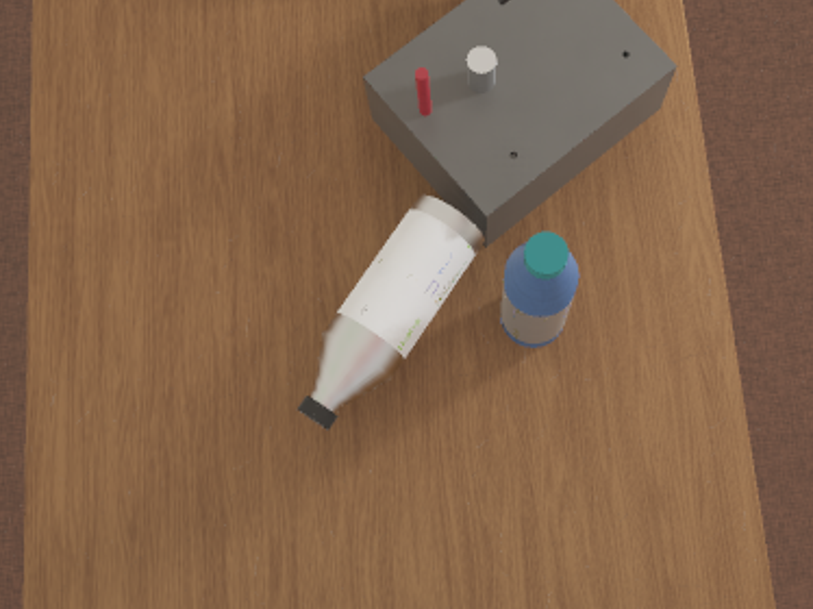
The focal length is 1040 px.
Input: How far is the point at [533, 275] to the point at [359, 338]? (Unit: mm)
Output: 162
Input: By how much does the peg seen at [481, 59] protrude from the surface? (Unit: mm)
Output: 34
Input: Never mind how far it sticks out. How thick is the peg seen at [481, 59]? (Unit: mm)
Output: 23
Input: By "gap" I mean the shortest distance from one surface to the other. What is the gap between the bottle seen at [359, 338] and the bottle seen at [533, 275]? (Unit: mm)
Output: 37
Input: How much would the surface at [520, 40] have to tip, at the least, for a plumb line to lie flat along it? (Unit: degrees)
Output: 90
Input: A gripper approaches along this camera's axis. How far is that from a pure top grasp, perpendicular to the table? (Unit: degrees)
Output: 16
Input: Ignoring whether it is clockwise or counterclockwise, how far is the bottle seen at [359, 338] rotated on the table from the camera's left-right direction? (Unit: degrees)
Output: 56
